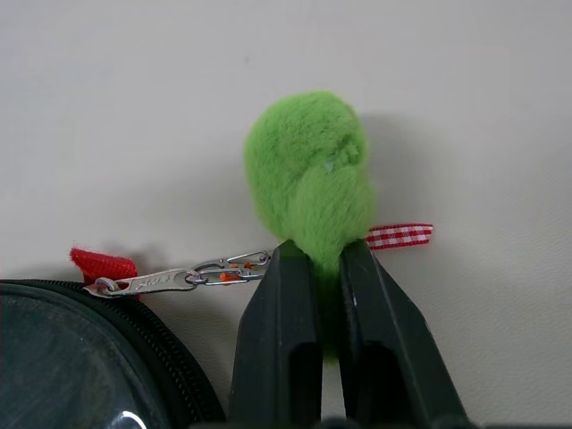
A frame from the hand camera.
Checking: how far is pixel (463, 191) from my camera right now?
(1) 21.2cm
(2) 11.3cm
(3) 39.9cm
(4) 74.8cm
2
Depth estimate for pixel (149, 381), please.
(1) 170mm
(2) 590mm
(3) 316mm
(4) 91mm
4
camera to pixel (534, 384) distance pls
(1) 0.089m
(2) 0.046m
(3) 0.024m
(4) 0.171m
1
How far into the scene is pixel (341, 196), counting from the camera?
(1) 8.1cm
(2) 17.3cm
1
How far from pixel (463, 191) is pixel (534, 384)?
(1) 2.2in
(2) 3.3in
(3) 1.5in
1
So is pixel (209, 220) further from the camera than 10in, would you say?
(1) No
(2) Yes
1
